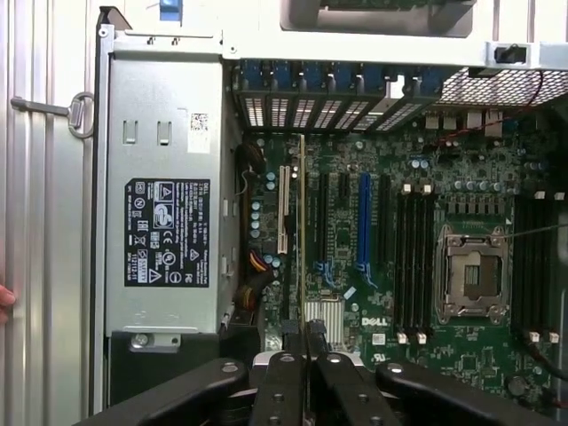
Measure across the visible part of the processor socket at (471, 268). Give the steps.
Physical size ≈ 8.4 cm
Edges: (471, 235), (471, 316)
Apparent size = 316 - 235 = 81 px
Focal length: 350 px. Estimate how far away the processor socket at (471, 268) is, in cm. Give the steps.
Depth = focal length * physical size / apparent size = 350 * 8.4 / 81 = 36.3 cm
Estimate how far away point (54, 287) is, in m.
0.37
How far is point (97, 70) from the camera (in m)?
0.20
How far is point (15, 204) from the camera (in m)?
0.36
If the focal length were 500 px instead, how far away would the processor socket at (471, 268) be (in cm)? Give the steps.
Depth = focal length * physical size / apparent size = 500 * 8.4 / 81 = 51.9 cm
